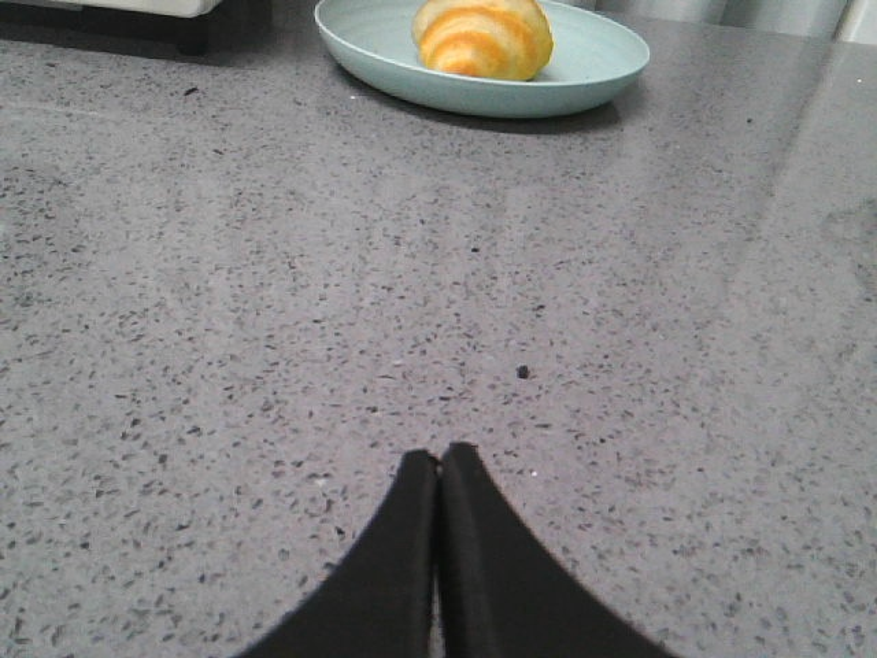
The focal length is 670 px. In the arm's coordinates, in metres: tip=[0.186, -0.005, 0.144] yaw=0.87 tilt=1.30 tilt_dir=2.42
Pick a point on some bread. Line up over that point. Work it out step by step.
Bread: pixel (498, 40)
Spot straight below the gripper: (435, 621)
Offset right in the image ≈ 0.034 m
Offset up in the image ≈ 0.309 m
Image right, in the arm's axes = (cos(yaw), sin(yaw)) = (cos(0.87), sin(0.87)) = (0.645, 0.764)
Image up, in the arm's axes = (-sin(yaw), cos(yaw)) = (-0.764, 0.645)
Move = offset right × image right + offset up × image up = 0.034 × (0.645, 0.764) + 0.309 × (-0.764, 0.645) = (-0.214, 0.225) m
Target = tip + move = (0.186, -0.005) + (-0.214, 0.225) = (-0.028, 0.220) m
Distance to move = √((-0.214)² + 0.225²) = 0.311 m
Lined up to begin with (within 0.02 m)? 0.311 ≥ 0.02, so no
